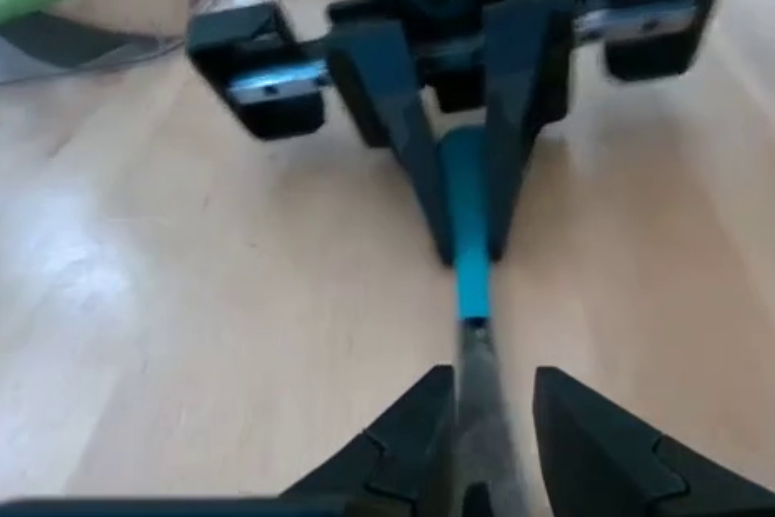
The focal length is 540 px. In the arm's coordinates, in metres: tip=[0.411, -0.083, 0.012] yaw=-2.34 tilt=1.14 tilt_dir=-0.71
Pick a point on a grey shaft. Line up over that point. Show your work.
Grey shaft: at (477, 376)
Spot straight below the gripper: (507, 454)
Gap right in the picture ≈ -0.006 m
Gap up in the picture ≈ 0.022 m
Picture right, in the arm's axes = (cos(yaw), sin(yaw)) = (cos(-2.34), sin(-2.34)) = (-0.696, -0.718)
Picture up, in the arm's axes = (-sin(yaw), cos(yaw)) = (0.718, -0.696)
Move = gap right × picture right + gap up × picture up = -0.006 × (-0.696, -0.718) + 0.022 × (0.718, -0.696) = (0.020, -0.011) m
Target = tip + move = (0.411, -0.083) + (0.020, -0.011) = (0.431, -0.094) m
Distance to move = √(0.020² + (-0.011)²) = 0.023 m
Already lined up (within 0.02 m)? 0.023 ≥ 0.02, so no
